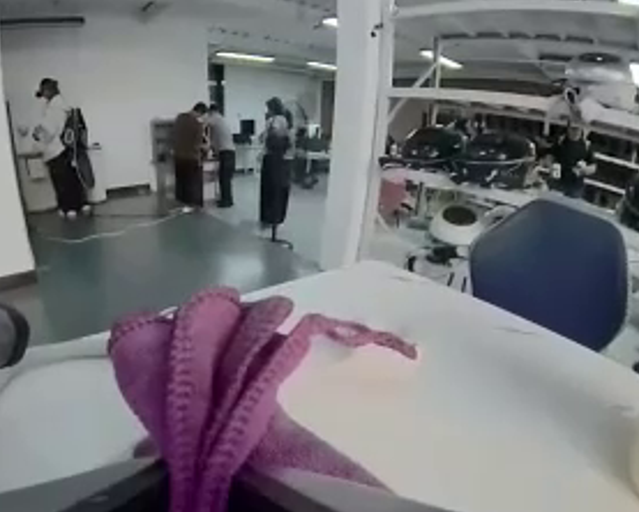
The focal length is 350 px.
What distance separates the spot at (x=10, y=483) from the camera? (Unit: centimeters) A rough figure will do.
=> roughly 12cm
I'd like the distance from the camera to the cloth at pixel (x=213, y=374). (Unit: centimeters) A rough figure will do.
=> roughly 9cm
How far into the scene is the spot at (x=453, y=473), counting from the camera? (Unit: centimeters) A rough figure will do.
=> roughly 21cm
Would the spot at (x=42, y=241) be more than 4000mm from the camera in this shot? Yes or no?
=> no
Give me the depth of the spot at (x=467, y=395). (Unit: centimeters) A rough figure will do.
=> roughly 28cm
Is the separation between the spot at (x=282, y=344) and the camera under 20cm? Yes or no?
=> yes
